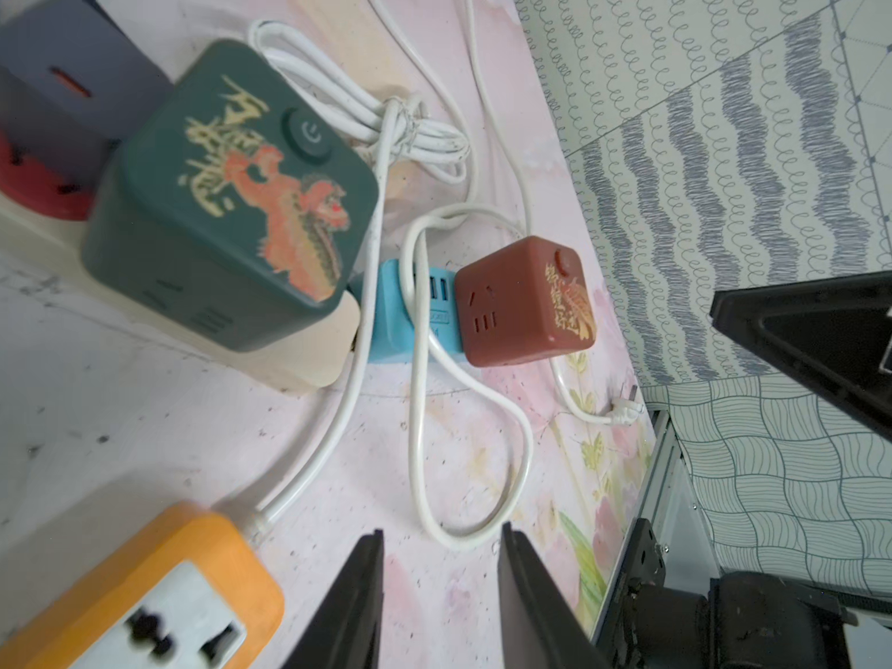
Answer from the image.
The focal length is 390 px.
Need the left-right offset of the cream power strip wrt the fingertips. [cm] 11.8 left
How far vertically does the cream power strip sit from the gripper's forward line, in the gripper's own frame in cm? 5.9 up
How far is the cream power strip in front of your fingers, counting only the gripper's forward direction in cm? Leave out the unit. 5.3
